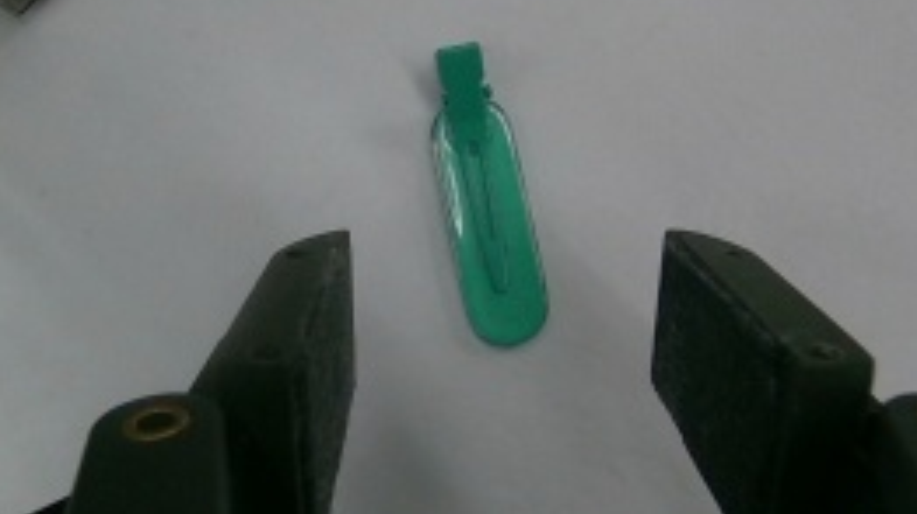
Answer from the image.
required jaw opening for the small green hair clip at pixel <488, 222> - 0.015 m
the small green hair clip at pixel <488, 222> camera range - 0.137 m
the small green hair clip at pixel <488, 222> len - 0.053 m
